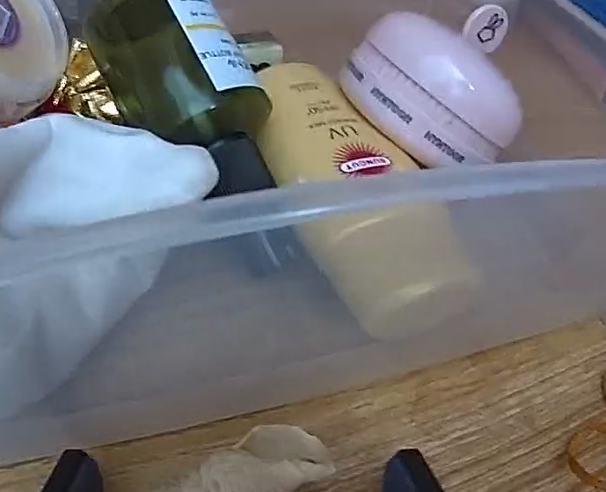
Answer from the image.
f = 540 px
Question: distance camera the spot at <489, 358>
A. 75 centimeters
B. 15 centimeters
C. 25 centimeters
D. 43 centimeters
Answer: B

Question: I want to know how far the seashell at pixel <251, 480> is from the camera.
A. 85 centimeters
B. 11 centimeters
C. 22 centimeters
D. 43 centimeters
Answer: B

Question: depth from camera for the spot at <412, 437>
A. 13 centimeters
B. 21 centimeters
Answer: A

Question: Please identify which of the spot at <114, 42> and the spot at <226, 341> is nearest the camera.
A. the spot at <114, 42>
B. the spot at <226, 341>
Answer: B

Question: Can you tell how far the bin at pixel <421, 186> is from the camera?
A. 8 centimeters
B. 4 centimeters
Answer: A

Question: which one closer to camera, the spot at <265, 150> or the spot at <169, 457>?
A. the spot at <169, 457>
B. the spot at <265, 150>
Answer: A

